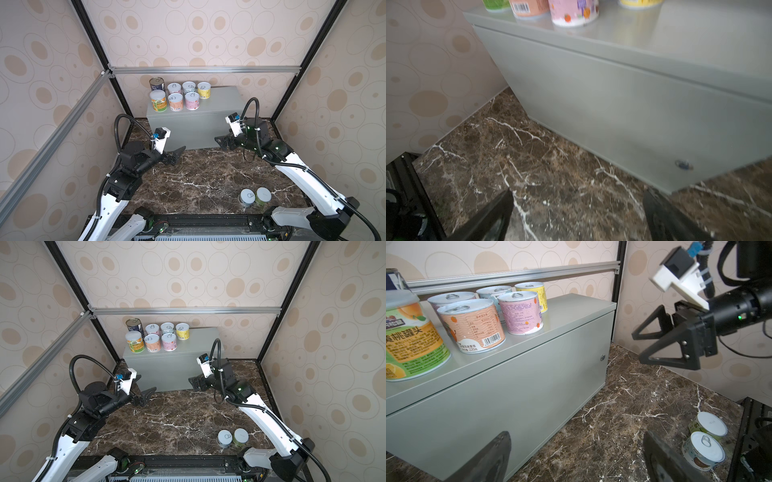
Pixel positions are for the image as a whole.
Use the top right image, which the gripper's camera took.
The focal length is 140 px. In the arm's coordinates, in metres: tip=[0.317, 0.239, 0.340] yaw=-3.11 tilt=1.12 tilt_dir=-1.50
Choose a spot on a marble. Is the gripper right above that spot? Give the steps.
Marble: at (553, 167)
Going straight down, the gripper lands at: (589, 218)
Gap right in the picture: about -0.111 m
Gap up in the picture: about 0.133 m
Picture right, in the arm's axes = (cos(yaw), sin(yaw)) = (cos(-3.11), sin(-3.11)) = (-1.000, -0.032)
Picture up, in the arm's axes = (-sin(yaw), cos(yaw)) = (0.032, -1.000)
Move = gap right * picture right + gap up * picture up = -0.111 * (-1.000, -0.032) + 0.133 * (0.032, -1.000) = (0.115, -0.129) m
Goal = tip + move = (0.317, 0.239) + (0.115, -0.129) = (0.432, 0.110) m
Distance to move = sqrt(0.115^2 + (-0.129)^2) = 0.173 m
Lined up (within 0.02 m)? 0.173 >= 0.02, so no
